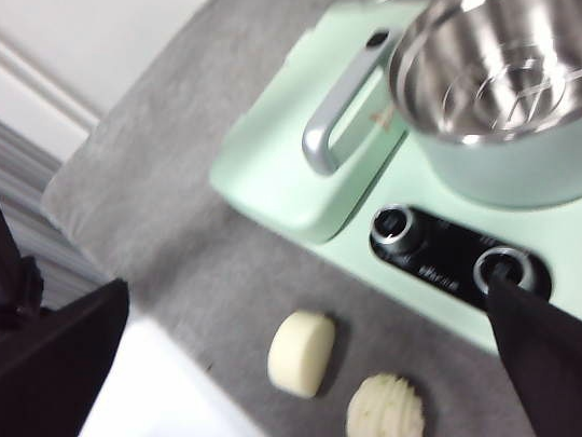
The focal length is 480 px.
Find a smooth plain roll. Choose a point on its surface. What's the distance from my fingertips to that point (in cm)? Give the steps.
Where the fingertips would meet: pixel (311, 293), depth ≈ 12.3 cm
Smooth plain roll: pixel (304, 339), depth ≈ 38.1 cm
Ahead = object depth - fingertip depth = 38.1 - 12.3 = 25.8 cm
Right of the fingertips ≈ -0.3 cm
Down from the fingertips ≈ 9.8 cm
Distance = sqrt(ahead^2 + right^2 + down^2) = sqrt(25.8^2 + (-0.3)^2 + 9.8^2) = 27.6 cm
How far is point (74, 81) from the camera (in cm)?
142.1
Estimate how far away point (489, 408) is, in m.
0.328
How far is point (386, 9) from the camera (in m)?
0.478
